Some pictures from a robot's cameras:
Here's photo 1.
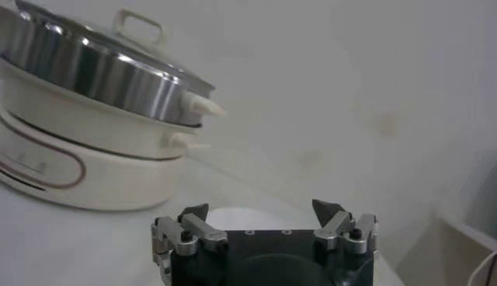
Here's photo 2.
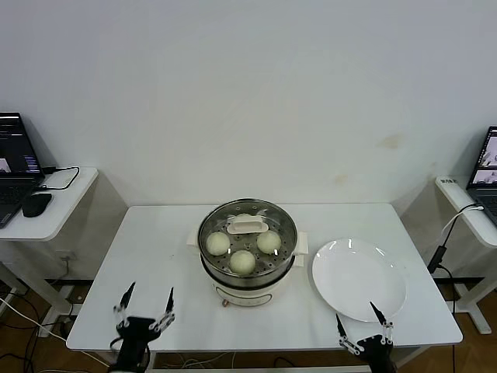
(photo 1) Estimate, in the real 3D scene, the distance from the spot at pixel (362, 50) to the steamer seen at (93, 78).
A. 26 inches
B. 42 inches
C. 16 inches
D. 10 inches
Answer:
A. 26 inches
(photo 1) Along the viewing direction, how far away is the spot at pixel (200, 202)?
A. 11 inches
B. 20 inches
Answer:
B. 20 inches
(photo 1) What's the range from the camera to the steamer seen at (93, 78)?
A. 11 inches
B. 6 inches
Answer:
A. 11 inches
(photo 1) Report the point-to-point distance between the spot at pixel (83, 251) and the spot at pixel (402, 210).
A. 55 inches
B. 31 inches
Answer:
B. 31 inches
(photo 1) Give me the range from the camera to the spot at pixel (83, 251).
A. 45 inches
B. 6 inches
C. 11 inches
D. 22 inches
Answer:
C. 11 inches
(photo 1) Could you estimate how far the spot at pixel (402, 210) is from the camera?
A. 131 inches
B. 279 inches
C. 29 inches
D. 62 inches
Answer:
C. 29 inches
